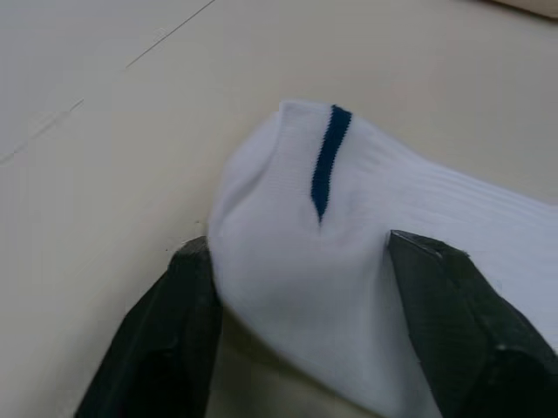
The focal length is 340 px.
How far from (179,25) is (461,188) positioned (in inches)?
6.64

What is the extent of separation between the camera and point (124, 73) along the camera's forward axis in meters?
0.168

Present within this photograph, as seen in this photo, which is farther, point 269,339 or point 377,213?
point 377,213

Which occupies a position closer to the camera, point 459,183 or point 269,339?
point 269,339

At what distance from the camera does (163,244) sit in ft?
0.333

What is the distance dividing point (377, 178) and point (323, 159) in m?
0.020

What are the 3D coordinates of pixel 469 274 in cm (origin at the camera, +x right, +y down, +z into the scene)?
(3.8, 1.3, 6.8)

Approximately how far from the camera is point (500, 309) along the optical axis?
61 mm

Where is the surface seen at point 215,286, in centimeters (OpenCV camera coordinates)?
(-1.3, 1.7, 7.2)

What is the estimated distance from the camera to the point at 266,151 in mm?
107

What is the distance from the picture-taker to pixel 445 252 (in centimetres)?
7.5

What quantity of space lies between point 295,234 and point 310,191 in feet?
0.059

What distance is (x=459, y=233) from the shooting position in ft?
0.360

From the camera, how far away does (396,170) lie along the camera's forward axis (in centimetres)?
12.0

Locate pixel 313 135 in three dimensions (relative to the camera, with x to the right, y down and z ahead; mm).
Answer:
(12, -25, 116)

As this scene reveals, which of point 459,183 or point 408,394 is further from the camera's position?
point 459,183

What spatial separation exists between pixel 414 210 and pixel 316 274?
4.6 cm

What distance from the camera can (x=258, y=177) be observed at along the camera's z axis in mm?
100

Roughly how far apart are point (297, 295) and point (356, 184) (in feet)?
0.151

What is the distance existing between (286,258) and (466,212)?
2.75 inches

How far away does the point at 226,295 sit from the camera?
75 millimetres
